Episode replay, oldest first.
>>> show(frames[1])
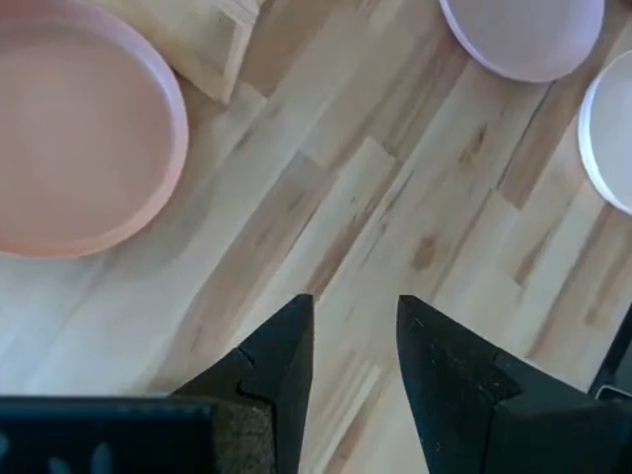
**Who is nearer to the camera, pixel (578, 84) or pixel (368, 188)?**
pixel (368, 188)

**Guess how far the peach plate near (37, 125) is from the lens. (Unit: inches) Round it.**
about 12 in

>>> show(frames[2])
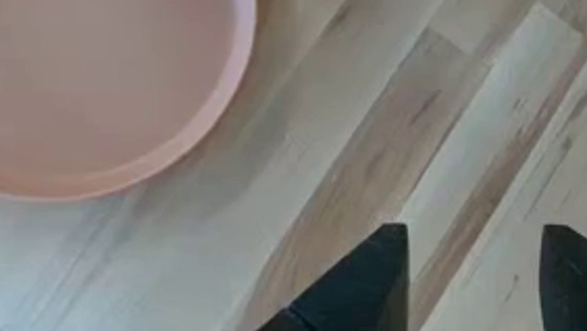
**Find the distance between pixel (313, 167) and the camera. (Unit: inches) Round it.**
about 14 in

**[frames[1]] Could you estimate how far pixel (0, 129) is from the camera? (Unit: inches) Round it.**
about 12 in

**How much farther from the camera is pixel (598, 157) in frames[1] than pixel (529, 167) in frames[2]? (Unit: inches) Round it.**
4 in

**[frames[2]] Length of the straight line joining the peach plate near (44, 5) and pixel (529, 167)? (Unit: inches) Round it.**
about 10 in

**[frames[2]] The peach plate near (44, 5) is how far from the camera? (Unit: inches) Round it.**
about 14 in

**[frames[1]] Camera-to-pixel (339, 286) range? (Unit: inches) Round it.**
about 15 in

